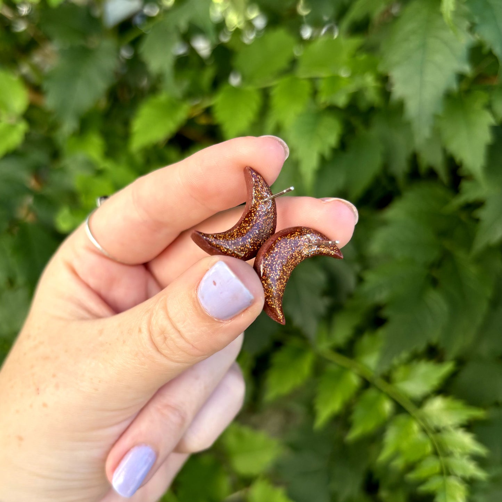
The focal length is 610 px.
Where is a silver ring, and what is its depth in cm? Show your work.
Pixel: (93, 238)
Edges: (96, 199), (107, 257)
Size in pixels = √((107 − 96)² + (257 − 199)²) = 59 px
Actual size ≈ 1.6 cm
Depth = focal length × actual size / size in pixels = 610 × 1.6 / 59 = 16.5 cm
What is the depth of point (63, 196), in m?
0.20
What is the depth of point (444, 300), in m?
0.17
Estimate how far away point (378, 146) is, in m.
0.17
